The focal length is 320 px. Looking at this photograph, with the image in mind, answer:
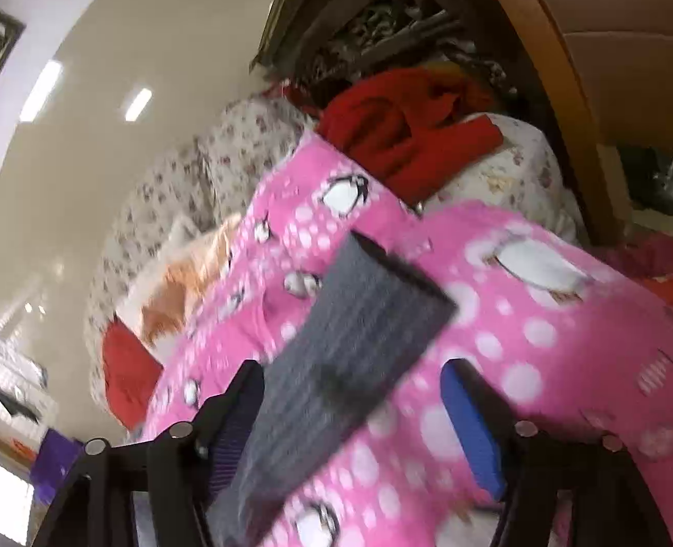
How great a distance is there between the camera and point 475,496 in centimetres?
8.9

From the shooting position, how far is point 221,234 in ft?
1.97

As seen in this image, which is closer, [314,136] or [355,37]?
[314,136]

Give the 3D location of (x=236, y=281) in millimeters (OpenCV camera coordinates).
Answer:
(-138, 10, 426)

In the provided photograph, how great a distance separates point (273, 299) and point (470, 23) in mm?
404

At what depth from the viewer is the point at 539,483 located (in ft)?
0.15

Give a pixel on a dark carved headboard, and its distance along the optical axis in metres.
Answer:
(396,27), 0.379 metres

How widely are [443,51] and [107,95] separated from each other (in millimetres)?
1121

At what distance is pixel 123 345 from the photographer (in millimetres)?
836

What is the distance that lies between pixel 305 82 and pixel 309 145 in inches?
25.67

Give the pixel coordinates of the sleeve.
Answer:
(339, 362)

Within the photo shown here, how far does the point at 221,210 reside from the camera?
0.83m

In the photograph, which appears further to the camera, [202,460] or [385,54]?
[385,54]

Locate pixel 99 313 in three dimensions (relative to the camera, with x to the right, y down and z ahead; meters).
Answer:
(-0.850, 0.134, 0.898)

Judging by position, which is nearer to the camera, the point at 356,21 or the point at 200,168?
the point at 356,21

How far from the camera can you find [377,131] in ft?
1.18

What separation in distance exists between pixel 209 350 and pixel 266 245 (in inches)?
5.91

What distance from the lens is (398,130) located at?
357mm

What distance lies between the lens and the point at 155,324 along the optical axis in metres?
0.70
